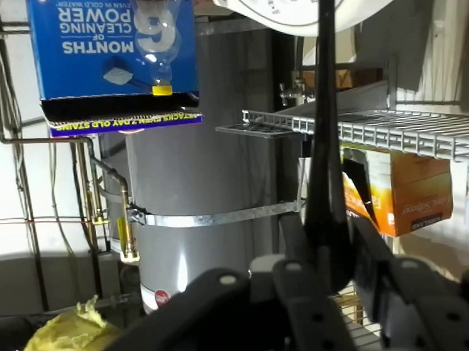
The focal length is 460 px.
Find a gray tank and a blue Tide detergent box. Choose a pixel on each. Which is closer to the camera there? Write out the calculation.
Gray tank: at (205, 250), depth ≈ 141.0 cm
Blue Tide detergent box: at (92, 75), depth ≈ 85.2 cm
Depths: 85.2 < 141.0
Answer: blue Tide detergent box
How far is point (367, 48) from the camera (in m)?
1.090
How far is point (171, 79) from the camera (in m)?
0.904
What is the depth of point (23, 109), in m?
2.213
